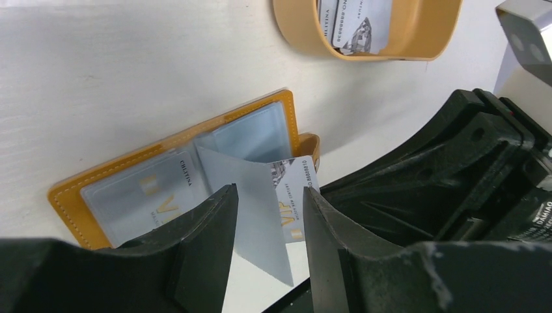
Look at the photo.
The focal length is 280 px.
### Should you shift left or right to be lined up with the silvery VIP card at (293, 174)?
right

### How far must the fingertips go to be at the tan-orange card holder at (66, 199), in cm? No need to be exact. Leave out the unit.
10

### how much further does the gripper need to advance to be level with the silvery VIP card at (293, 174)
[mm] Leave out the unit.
34

